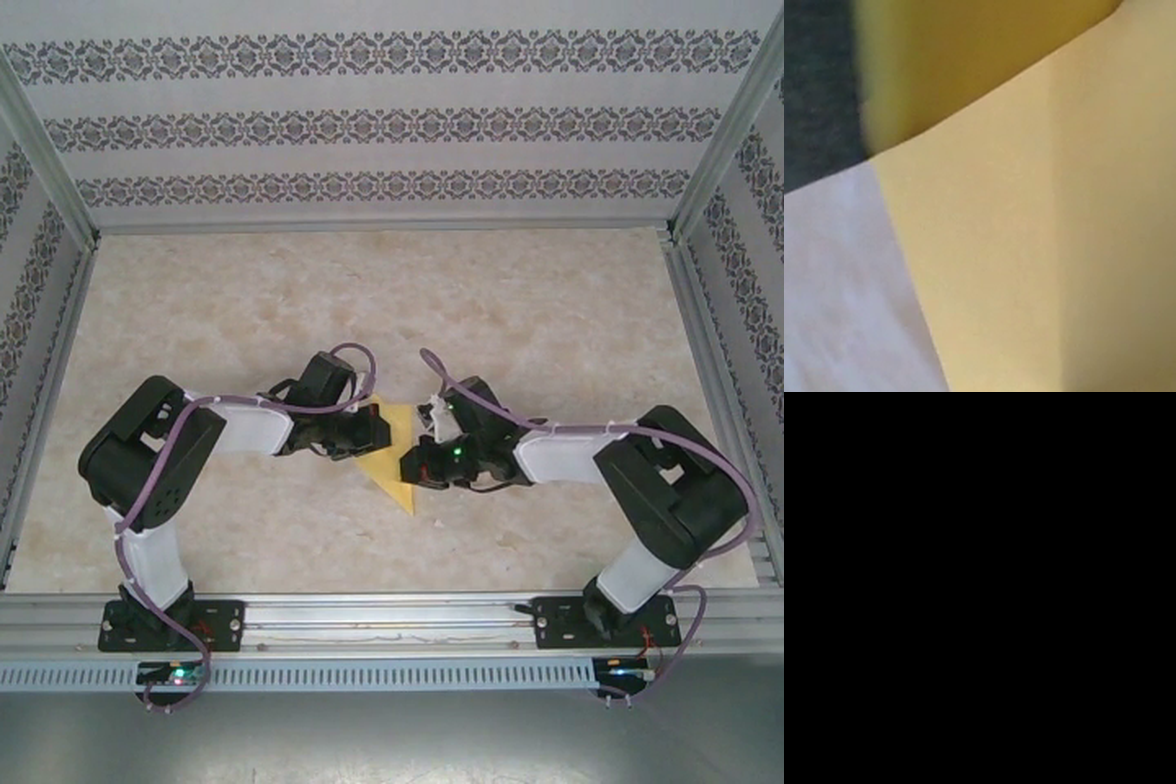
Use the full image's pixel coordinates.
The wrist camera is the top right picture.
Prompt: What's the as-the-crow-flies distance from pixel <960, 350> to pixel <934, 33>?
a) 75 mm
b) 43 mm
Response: a) 75 mm

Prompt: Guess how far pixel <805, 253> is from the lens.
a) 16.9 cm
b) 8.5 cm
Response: a) 16.9 cm

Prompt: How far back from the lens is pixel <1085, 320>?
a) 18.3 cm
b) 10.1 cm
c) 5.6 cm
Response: b) 10.1 cm

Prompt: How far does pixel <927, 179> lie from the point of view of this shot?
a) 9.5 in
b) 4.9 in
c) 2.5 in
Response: b) 4.9 in

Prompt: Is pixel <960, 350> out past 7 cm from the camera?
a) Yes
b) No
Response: a) Yes

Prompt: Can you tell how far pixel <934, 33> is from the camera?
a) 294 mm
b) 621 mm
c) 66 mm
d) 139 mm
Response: c) 66 mm

